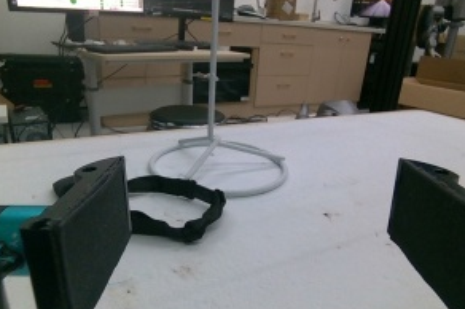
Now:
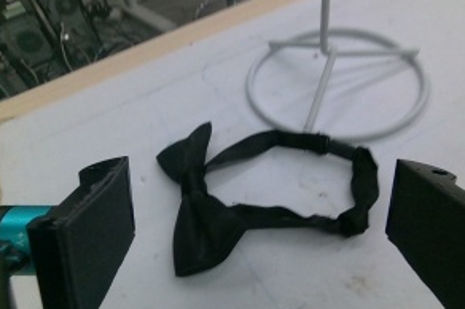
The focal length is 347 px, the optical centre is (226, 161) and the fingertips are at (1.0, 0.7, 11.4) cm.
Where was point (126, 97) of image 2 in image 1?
[49, 154]
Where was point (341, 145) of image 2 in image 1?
[203, 189]
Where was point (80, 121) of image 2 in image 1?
out of view
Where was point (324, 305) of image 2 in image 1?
[148, 280]
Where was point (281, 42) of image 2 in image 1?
[186, 139]
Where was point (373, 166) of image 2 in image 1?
[222, 200]
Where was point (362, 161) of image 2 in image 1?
[215, 199]
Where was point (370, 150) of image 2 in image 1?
[223, 192]
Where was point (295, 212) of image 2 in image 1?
[149, 216]
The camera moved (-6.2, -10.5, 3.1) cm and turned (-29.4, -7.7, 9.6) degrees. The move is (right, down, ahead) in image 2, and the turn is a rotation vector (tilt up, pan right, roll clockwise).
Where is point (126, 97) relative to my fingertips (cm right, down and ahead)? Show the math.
In image 1: (49, 154)
Lens distortion: small
With the camera's turn undone = (49, 154) rotated by (29.4, 7.7, -9.6) degrees = (72, -6)
Disparity in y = -6 - 97 = -103 px
Pixels from centre = -6 - 161 = -167 px
Depth = (focal length * move down - pixels from centre * move ahead) / disparity = (347 * (-10.5) - (-167) * 3.1) / (-103) = (-3643.5 - (-517.7)) / (-103) = -3125.8 / (-103) = 30.3 cm
Right of the camera = (x - centre x) * depth / focal length = (126 - 226) * 30.3 / 347 = -8.7 cm
Down from the camera = (y - centre y) * depth / focal length = (97 - 161) * 30.3 / 347 = -5.6 cm
Offset = (right, down, depth) - fingertips = (-8.7, -5.6, 30.3) - (1.0, 0.7, 11.4) = (-9.7, -6.3, 18.9) cm
Between the fingers? no
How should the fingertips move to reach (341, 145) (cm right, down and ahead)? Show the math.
In image 1: (203, 189)
Lens distortion: small
With the camera's turn undone = (203, 189) rotated by (29.4, 7.7, -9.6) degrees = (240, 1)
Disparity in y = 1 - 145 = -144 px
Pixels from centre = 1 - 161 = -160 px
Depth = (focal length * move down - pixels from centre * move ahead) / disparity = (347 * (-10.5) - (-160) * 3.1) / (-144) = (-3643.5 - (-496)) / (-144) = -3147.5 / (-144) = 21.9 cm
Right of the camera = (x - centre x) * depth / focal length = (341 - 226) * 21.9 / 347 = 7.3 cm
Down from the camera = (y - centre y) * depth / focal length = (145 - 161) * 21.9 / 347 = -1.0 cm
Offset = (right, down, depth) - fingertips = (7.3, -1.0, 21.9) - (1.0, 0.7, 11.4) = (6.3, -1.7, 10.5) cm
Between the fingers? no
